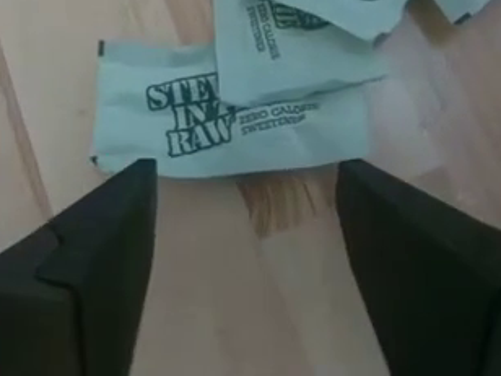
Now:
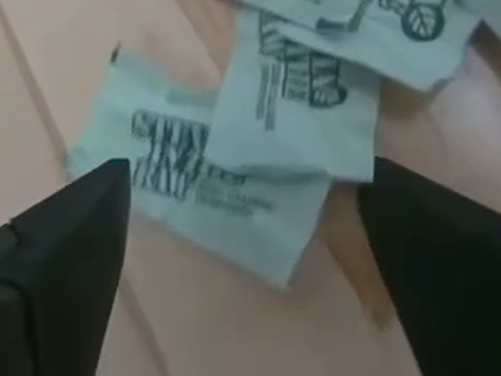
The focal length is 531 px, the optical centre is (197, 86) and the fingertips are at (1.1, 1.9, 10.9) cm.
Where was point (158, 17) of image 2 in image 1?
out of view
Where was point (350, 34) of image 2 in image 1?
out of view
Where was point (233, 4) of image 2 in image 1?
out of view
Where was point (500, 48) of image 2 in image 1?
[433, 9]
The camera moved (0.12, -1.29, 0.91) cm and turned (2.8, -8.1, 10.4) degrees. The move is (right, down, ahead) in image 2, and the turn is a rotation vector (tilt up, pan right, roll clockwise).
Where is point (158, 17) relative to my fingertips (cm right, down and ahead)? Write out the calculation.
Match in image 1: out of view, so can't triangulate
Depth by eye ≈ 12.7 cm
Right of the camera = (x − centre x) × depth ÷ focal length = (158 − 197) × 12.7 ÷ 531 = -0.9 cm
Down from the camera = (y − centre y) × depth ÷ focal length = (17 − 86) × 12.7 ÷ 531 = -1.7 cm
From the fingertips = (right, down, depth) − fingertips = (-0.9, -1.7, 12.7) − (1.1, 1.9, 10.9) = (-2.0, -3.6, 1.8) cm
Is that point where the fingertips would close? no
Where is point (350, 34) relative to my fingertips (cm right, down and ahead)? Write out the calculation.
Match in image 1: out of view, so can't triangulate
Depth by eye ≈ 10.8 cm
Right of the camera = (x − centre x) × depth ÷ focal length = (350 − 197) × 10.8 ÷ 531 = 3.1 cm
Down from the camera = (y − centre y) × depth ÷ focal length = (34 − 86) × 10.8 ÷ 531 = -1.1 cm
From the fingertips = (right, down, depth) − fingertips = (3.1, -1.1, 10.8) − (1.1, 1.9, 10.9) = (2.0, -3.0, -0.1) cm
Is that point where the fingertips would close? no
